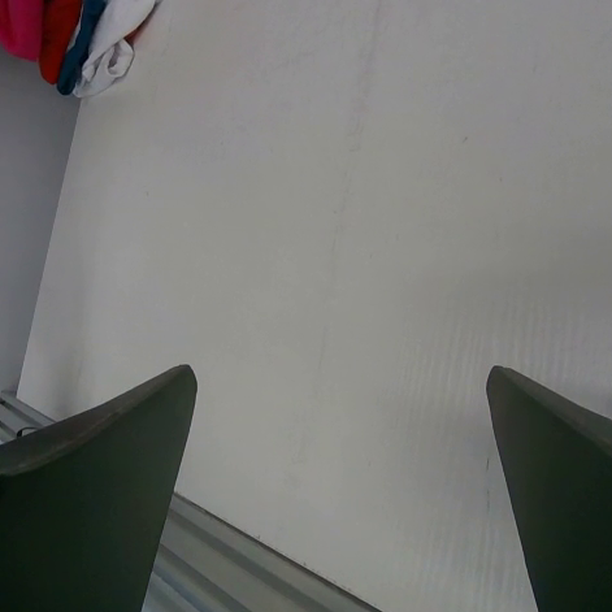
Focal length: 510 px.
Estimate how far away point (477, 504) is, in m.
0.239
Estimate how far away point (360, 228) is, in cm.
32.0
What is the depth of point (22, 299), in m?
0.771
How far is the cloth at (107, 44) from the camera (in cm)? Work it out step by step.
Real size ≈ 5.6 cm
Edge pixels: (93, 38), (132, 55)
Apparent size = √((132 − 93)² + (55 − 38)²) = 43 px
Depth = focal length × real size / apparent size = 510 × 5.6 / 43 = 66.4 cm
